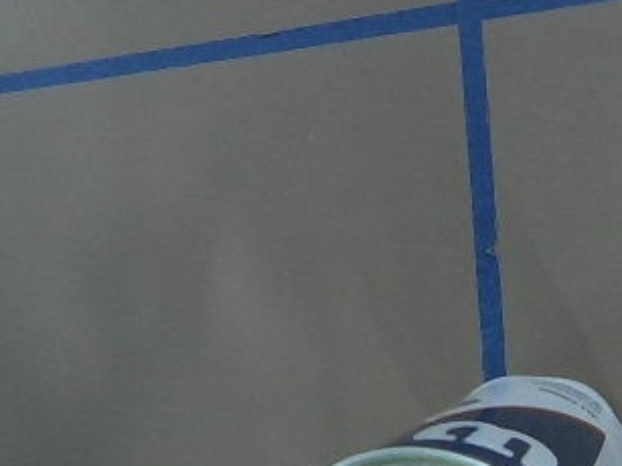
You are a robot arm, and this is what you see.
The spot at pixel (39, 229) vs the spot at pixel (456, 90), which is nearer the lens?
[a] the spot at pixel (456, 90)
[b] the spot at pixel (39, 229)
[a] the spot at pixel (456, 90)

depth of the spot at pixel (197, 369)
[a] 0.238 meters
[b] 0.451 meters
[b] 0.451 meters

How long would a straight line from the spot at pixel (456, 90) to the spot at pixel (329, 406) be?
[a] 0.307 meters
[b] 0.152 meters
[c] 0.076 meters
[b] 0.152 meters

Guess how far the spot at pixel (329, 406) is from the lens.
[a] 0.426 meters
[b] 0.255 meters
[a] 0.426 meters

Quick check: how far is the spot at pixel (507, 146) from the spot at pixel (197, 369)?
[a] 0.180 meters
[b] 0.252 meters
[a] 0.180 meters

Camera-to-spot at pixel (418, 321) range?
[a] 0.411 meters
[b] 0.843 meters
[a] 0.411 meters

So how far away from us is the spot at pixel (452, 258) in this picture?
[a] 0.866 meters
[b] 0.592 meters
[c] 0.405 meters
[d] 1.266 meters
[c] 0.405 meters

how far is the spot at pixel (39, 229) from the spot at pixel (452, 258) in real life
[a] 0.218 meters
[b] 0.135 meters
[a] 0.218 meters

